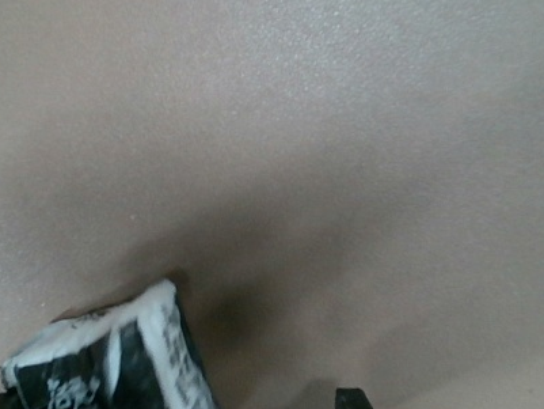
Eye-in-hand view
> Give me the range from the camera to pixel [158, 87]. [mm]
The depth of pixel [158, 87] is 146 mm.
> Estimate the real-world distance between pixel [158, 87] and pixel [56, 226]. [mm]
Going straight from pixel [158, 87] to pixel [56, 226] covers 51 mm.
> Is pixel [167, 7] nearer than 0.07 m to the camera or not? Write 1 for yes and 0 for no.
0
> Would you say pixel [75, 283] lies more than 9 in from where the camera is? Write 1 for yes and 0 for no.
0
